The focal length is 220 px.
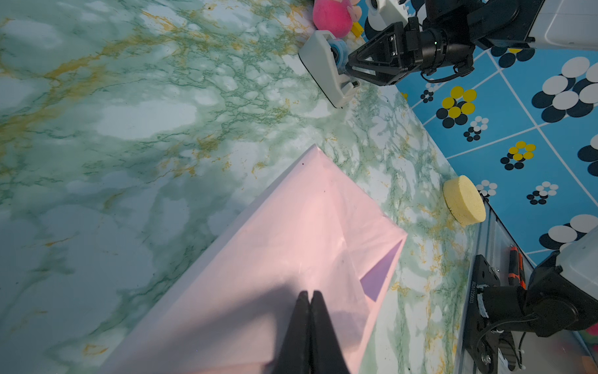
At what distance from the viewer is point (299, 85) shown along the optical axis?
0.35 metres

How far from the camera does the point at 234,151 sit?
0.827 feet

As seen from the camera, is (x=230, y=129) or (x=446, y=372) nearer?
(x=230, y=129)

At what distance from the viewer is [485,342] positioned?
34.3 centimetres

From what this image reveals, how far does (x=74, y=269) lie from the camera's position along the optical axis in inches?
6.31

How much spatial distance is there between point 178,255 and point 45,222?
0.279 feet

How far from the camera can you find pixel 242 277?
8.8cm

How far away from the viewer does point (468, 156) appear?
571 millimetres

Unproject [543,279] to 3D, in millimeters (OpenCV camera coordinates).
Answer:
(335, 119, 294)

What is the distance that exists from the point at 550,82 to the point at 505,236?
0.36m

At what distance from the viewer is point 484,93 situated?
0.50 meters

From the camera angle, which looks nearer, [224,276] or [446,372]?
[224,276]

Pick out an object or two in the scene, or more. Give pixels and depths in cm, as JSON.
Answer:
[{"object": "yellow sponge disc", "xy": [464, 201], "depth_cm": 44.5}]

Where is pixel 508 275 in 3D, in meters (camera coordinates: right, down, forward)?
(0.466, 0.184, 0.481)

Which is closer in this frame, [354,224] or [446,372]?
[354,224]

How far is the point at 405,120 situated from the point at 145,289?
1.789 ft

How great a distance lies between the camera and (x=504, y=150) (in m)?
0.52

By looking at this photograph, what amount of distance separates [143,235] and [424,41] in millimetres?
399
